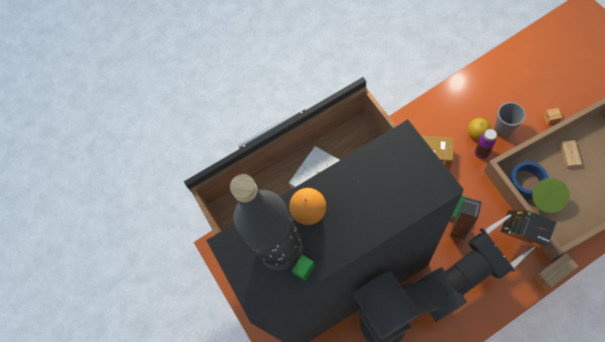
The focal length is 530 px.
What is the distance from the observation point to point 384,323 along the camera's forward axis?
40.33 inches

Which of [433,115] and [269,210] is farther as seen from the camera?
[433,115]

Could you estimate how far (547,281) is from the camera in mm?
1347

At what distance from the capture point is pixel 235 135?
94.46 inches

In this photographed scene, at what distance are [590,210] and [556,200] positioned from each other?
0.111m

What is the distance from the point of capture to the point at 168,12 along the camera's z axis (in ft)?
8.928

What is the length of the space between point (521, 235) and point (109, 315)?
1634 millimetres

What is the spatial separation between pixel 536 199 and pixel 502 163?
13.6 cm

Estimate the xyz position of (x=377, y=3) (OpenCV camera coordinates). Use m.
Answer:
(0.365, -0.819, 2.592)

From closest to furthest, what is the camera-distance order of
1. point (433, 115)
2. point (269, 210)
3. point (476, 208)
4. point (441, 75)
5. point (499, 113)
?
point (269, 210) < point (476, 208) < point (499, 113) < point (433, 115) < point (441, 75)

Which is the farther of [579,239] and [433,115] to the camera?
[433,115]

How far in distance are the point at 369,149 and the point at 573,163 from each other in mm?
825

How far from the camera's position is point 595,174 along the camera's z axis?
4.873 ft

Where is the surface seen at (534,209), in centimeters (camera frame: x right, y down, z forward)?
(64.1, 10.8, 146.6)

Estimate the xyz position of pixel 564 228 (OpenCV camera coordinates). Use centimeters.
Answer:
(71.2, 15.6, 143.7)

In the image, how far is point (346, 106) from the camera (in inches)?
41.49

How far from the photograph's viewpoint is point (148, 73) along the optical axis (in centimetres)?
258.7

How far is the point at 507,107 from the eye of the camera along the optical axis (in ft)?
4.953

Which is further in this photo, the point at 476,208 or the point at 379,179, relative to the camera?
the point at 476,208

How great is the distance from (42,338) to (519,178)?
190.3 cm

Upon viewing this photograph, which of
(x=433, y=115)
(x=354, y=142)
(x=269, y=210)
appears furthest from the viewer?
(x=433, y=115)

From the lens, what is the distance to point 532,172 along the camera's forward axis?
1.503 metres

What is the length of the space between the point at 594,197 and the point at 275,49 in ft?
5.198
